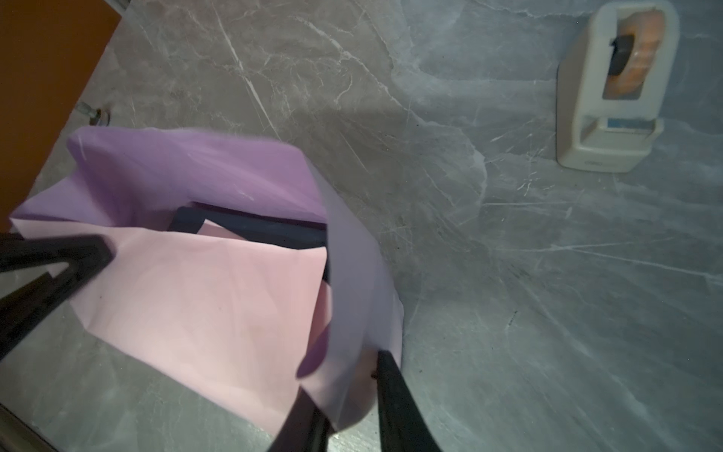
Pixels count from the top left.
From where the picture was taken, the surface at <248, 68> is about 37.9 centimeters away.
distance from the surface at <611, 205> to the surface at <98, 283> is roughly 35.2 centimeters
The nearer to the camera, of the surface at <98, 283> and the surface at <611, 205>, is the surface at <98, 283>.
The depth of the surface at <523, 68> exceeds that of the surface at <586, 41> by 5.3 centimeters.
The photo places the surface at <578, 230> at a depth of 20.5 centimeters.
